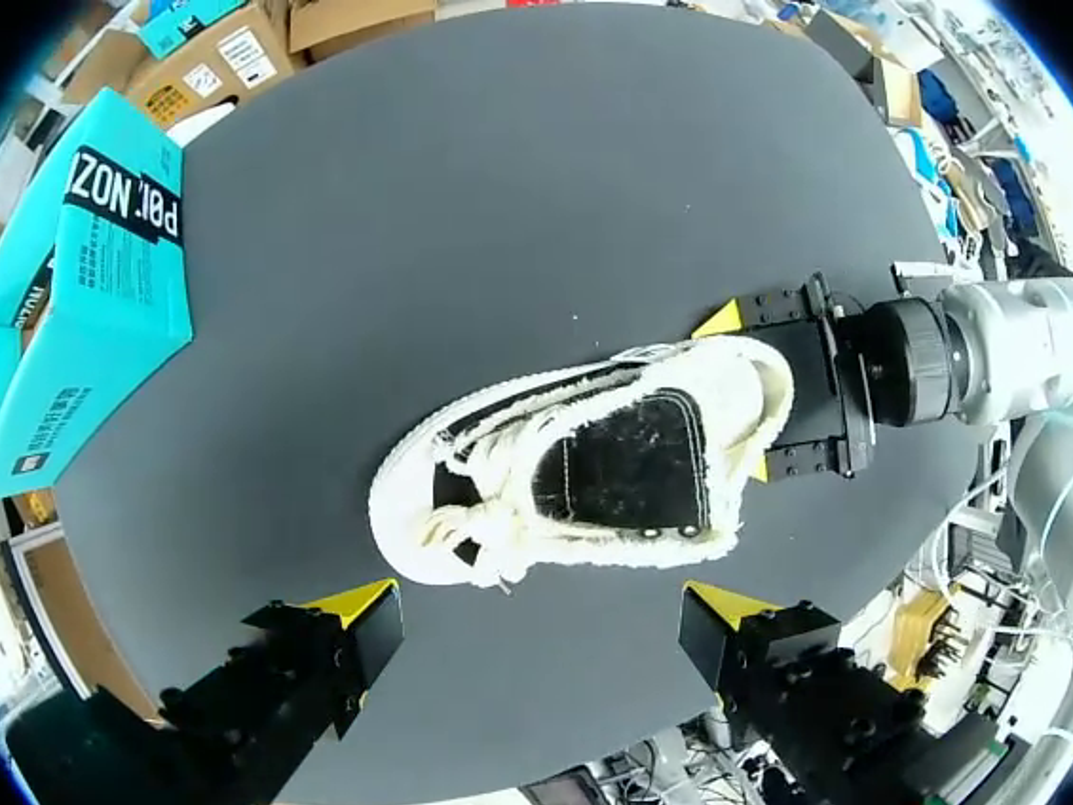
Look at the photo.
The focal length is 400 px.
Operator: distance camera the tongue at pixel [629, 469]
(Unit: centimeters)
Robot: 16.0
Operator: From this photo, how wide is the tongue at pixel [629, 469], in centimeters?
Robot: 6.6
